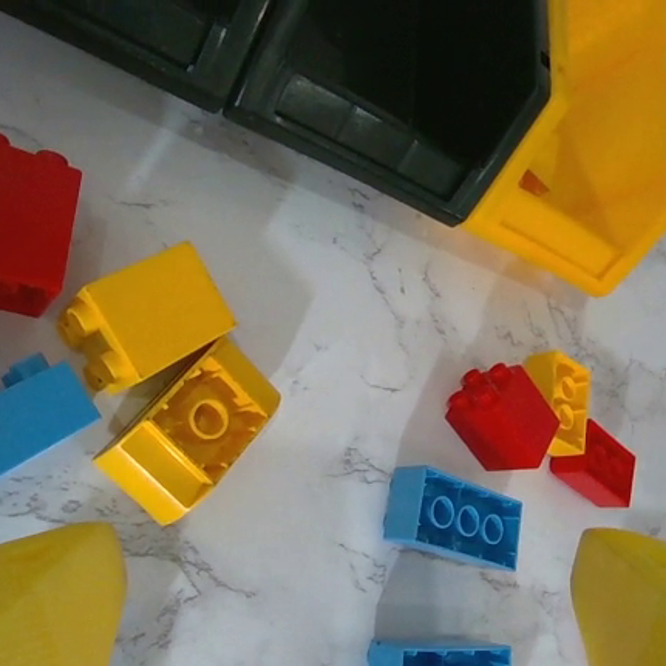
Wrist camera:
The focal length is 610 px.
> What's the overall length of the yellow brick seen at column 147, row 316? Answer in a sentence.
I'd put the yellow brick seen at column 147, row 316 at 0.046m.
> How wide does the hand have to open to take the yellow brick seen at column 147, row 316? Tell me briefly.
About 0.031m.
> i need the depth for the yellow brick seen at column 147, row 316
Answer in a sentence.
I'd estimate 0.182m.
